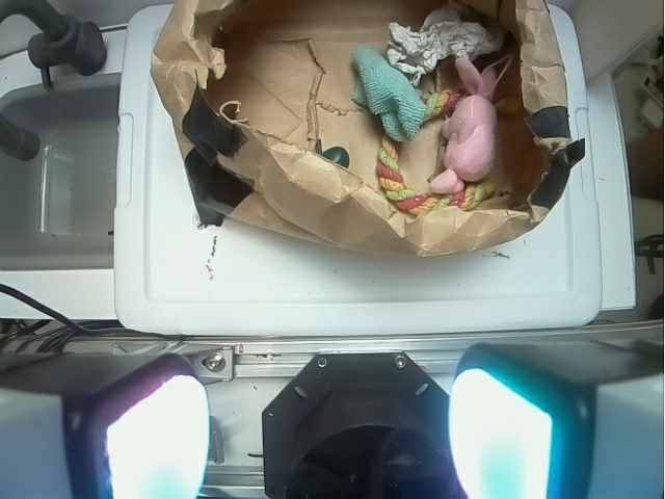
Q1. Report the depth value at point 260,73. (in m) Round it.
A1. 0.26 m

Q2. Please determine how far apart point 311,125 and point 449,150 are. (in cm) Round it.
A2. 10 cm

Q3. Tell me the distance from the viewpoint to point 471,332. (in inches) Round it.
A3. 10 in

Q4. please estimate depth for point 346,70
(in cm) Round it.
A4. 26 cm

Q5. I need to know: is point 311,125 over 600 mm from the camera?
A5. no

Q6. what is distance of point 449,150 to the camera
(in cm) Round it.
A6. 23 cm

